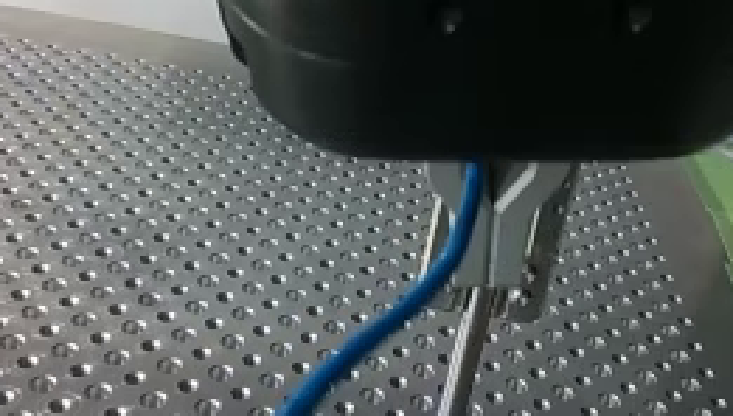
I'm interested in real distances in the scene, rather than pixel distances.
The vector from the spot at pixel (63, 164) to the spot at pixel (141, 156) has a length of 1.6 in.
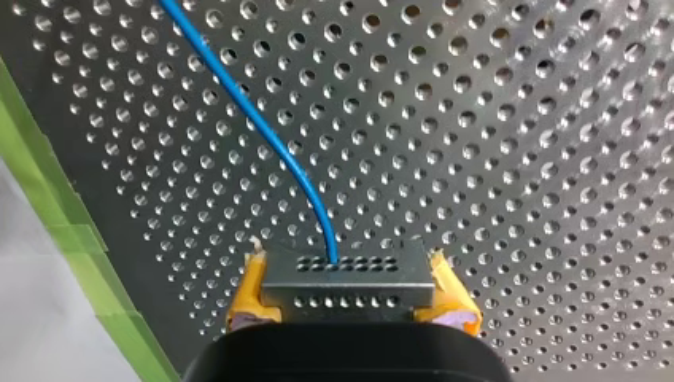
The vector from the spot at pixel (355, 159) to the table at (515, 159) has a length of 3.6 in.
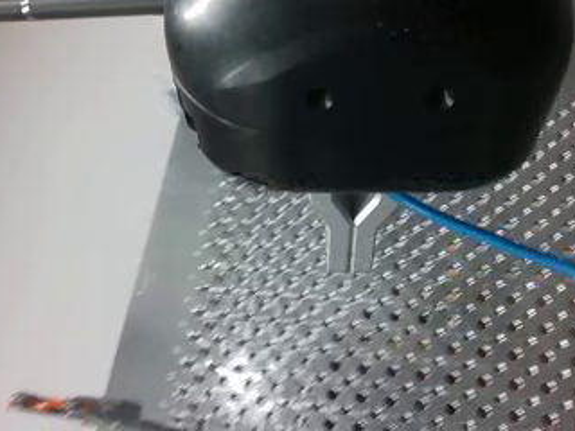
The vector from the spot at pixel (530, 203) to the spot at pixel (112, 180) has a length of 14.6 in.
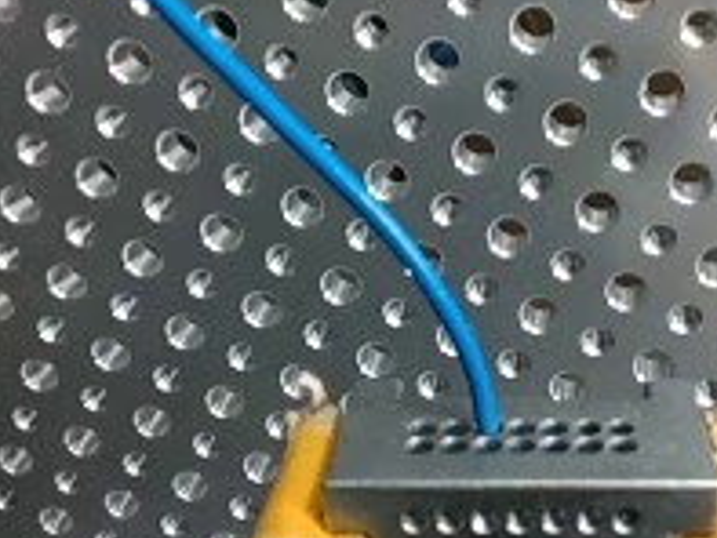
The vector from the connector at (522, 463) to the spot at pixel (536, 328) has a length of 4.8 in.
